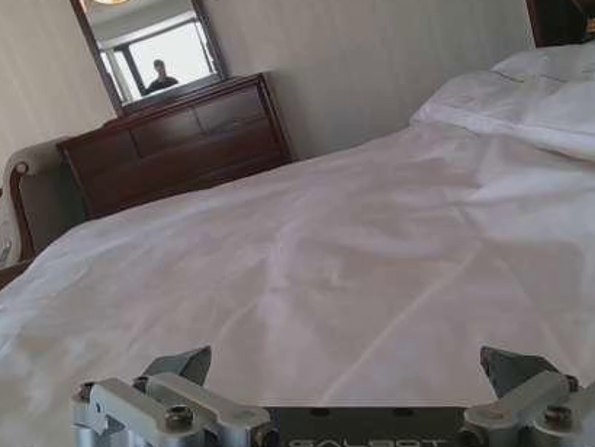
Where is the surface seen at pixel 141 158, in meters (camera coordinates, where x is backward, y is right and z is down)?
(-3.040, -0.822, -0.342)

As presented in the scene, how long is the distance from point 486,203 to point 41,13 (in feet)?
10.957

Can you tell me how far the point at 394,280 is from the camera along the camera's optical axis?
589mm

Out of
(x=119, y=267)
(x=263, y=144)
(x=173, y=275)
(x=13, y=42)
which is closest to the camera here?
(x=173, y=275)

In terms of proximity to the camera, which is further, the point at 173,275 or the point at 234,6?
the point at 234,6

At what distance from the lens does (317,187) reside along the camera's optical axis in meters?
1.078

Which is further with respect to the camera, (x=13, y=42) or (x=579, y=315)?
(x=13, y=42)

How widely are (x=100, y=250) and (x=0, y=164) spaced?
9.075 ft

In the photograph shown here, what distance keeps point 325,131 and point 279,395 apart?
10.098ft

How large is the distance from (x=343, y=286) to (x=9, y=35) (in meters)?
3.437

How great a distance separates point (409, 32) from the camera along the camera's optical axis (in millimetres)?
3297

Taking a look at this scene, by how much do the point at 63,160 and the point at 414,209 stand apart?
2.782 meters

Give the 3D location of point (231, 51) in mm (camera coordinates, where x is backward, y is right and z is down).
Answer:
(-3352, -384, -1009)

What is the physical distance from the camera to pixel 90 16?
3.274m

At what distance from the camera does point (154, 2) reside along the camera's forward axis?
10.674 feet

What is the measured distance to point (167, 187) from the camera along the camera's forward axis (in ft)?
10.091

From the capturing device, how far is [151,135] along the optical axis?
9.866 ft

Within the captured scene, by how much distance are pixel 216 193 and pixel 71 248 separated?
0.361 meters

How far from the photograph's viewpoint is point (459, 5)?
10.664 ft

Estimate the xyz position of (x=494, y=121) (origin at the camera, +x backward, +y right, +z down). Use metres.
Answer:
(-1.067, 0.375, -0.195)

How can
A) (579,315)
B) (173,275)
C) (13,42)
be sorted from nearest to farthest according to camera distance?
(579,315), (173,275), (13,42)

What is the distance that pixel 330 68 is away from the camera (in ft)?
11.044
